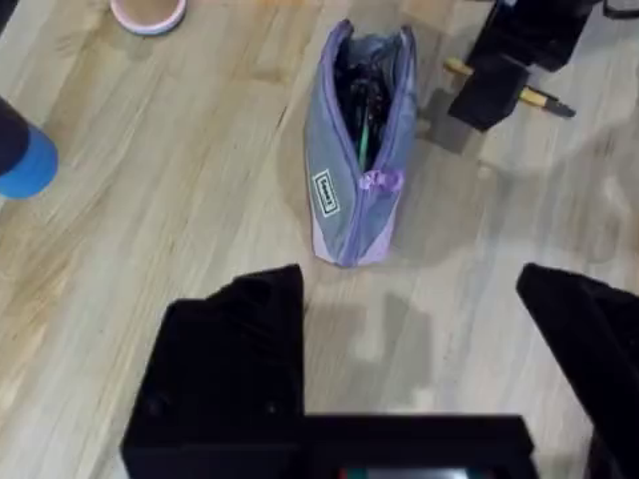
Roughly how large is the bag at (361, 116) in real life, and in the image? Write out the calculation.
Actual span ≈ 22.5 cm
Edge pixels: (344, 266), (371, 36)
Span in the image = √((371 − 344)² + (266 − 36)²) = 232 px
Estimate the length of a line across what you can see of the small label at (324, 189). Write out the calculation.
Actual span ≈ 3.8 cm
Edge pixels: (320, 174), (332, 215)
Span in the image = √((332 − 320)² + (215 − 174)²) = 43 px
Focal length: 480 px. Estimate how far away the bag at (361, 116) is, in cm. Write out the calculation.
Depth = focal length × actual span / span in the image = 480 × 22.5 / 232 = 46.6 cm
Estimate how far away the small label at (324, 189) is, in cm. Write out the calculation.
Depth = focal length × actual span / span in the image = 480 × 3.8 / 43 = 42.4 cm
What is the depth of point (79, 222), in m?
0.483
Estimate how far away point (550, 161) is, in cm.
50.9
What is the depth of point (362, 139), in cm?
46.5
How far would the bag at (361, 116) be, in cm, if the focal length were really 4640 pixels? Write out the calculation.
Depth = focal length × actual span / span in the image = 4640 × 22.5 / 232 = 450.0 cm
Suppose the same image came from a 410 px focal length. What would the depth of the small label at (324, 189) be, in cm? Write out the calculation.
Depth = focal length × actual span / span in the image = 410 × 3.8 / 43 = 36.2 cm
